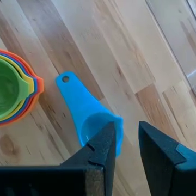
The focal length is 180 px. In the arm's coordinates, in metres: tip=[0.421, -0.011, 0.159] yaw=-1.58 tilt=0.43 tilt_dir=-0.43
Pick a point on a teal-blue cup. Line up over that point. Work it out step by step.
Teal-blue cup: pixel (93, 116)
Spot straight below the gripper: (102, 114)
Error right in the image ≈ -0.012 m
Error up in the image ≈ -0.002 m
Image right, in the arm's axes = (cos(yaw), sin(yaw)) = (cos(-1.58), sin(-1.58)) = (-0.009, -1.000)
Image up, in the arm's axes = (-sin(yaw), cos(yaw)) = (1.000, -0.009)
Move = error right · image right + error up · image up = -0.012 · (-0.009, -1.000) + (-0.002) · (1.000, -0.009) = (-0.002, 0.012) m
New position = tip + move = (0.421, -0.011) + (-0.002, 0.012) = (0.419, 0.001) m
Distance to move = √((-0.002)² + 0.012²) = 0.012 m
Lined up already (within 0.02 m)? 0.012 < 0.02, so yes
